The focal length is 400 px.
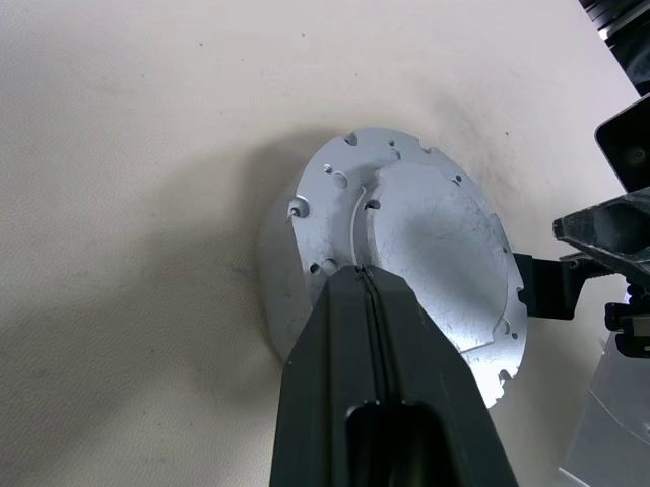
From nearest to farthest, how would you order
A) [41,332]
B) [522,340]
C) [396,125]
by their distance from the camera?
[41,332] < [522,340] < [396,125]

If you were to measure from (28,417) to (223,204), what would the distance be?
0.239 ft

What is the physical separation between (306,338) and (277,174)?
0.083 m

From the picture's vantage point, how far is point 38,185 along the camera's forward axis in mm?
100

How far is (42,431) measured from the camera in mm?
88

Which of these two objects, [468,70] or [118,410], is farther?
[468,70]

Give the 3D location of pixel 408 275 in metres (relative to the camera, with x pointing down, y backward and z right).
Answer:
(0.008, -0.111, 0.023)

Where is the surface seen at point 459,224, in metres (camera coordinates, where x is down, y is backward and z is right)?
(-0.007, -0.132, 0.044)

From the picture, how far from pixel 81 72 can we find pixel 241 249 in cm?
6.9

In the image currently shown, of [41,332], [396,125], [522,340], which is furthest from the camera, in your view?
[396,125]

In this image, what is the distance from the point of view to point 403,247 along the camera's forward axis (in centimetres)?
11.4

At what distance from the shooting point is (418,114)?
0.203 meters

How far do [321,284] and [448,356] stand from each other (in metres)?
0.044

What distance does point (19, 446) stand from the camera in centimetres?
8.5

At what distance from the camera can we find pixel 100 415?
0.095 m

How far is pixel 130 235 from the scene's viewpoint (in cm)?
10.9

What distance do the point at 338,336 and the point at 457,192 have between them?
0.090 meters

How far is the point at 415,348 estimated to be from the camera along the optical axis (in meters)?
0.065

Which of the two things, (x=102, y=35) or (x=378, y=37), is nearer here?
(x=102, y=35)

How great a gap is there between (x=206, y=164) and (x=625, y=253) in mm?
134

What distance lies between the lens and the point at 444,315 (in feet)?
0.379

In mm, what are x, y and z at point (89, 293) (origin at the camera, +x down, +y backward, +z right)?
(12, -101, -60)
